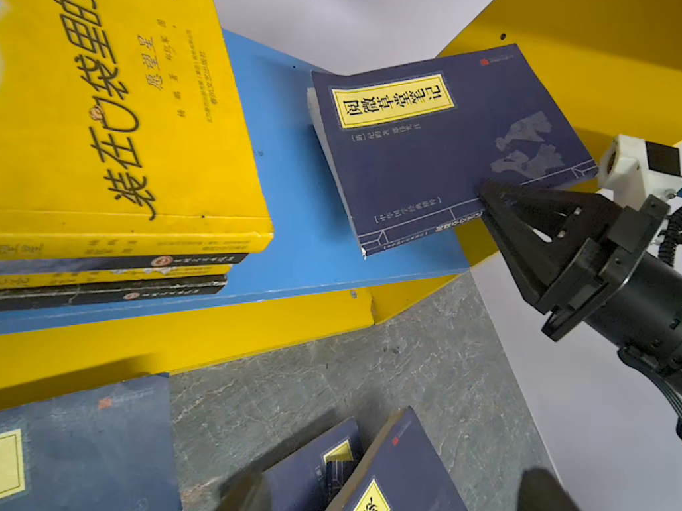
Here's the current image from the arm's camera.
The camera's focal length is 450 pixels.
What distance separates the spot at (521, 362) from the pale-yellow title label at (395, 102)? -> 21.5 in.
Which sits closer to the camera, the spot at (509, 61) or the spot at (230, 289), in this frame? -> The spot at (230, 289).
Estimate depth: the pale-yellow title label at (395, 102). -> 12.2 in.
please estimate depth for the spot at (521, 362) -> 28.0 in.
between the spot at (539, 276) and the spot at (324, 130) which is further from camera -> The spot at (324, 130).
